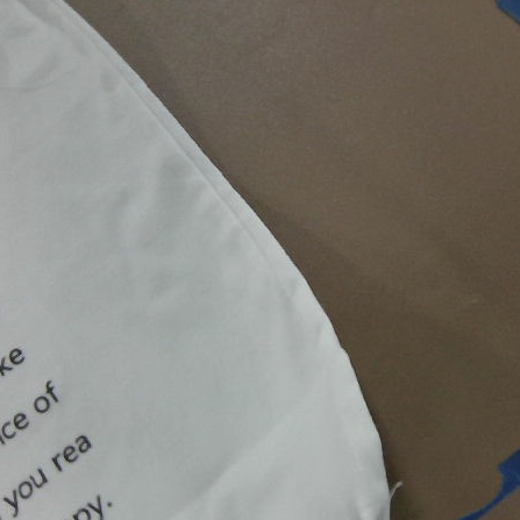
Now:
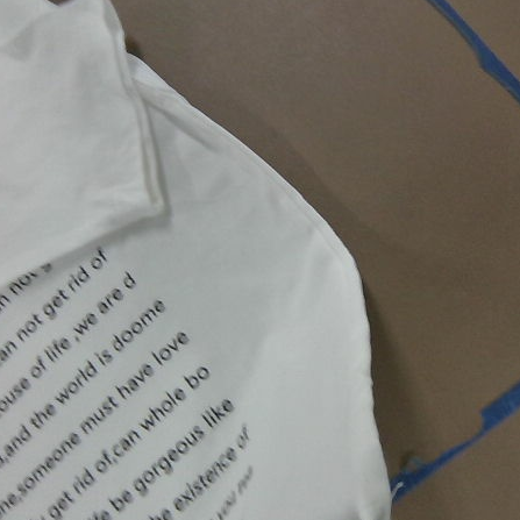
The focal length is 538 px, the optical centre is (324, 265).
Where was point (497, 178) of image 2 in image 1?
[518, 144]
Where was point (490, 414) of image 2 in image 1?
[512, 470]
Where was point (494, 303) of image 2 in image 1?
[517, 311]
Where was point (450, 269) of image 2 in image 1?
[456, 264]
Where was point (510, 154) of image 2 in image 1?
out of view
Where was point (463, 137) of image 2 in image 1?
[473, 90]
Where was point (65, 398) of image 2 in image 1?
out of view
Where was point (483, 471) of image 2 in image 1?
out of view
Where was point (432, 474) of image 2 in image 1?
out of view
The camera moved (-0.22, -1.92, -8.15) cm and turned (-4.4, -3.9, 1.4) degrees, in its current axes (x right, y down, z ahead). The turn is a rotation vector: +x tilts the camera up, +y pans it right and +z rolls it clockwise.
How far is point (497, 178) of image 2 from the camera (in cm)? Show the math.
Match in image 1: (518, 144)
Lens distortion: small
With the camera's turn undone = (518, 144) rotated by (4.4, 3.9, -1.4) degrees = (561, 90)
Parallax in y = 90 − 178 = -88 px
Pixels from centre = 90 − 265 = -175 px
Depth = (focal length × move down − pixels from centre × move ahead) ÷ parallax = (538 × (-1.92) − (-175) × (-8.15)) ÷ (-88) = (-1032.96 − 1426.25) ÷ (-88) = -2459.21 ÷ (-88) = 27.9 cm
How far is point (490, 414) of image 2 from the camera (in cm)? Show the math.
Match in image 1: (512, 470)
Lens distortion: small
With the camera's turn undone = (512, 470) rotated by (4.4, 3.9, -1.4) degrees = (553, 424)
Parallax in x = 553 − 490 = 63 px
Pixels from centre = 553 − 324 = 229 px
Depth = (focal length × move right − pixels from centre × move ahead) ÷ parallax = (538 × (-0.22) − 229 × (-8.15)) ÷ 63 = (-118.36 − (-1866.35)) ÷ 63 = 1747.99 ÷ 63 = 27.7 cm
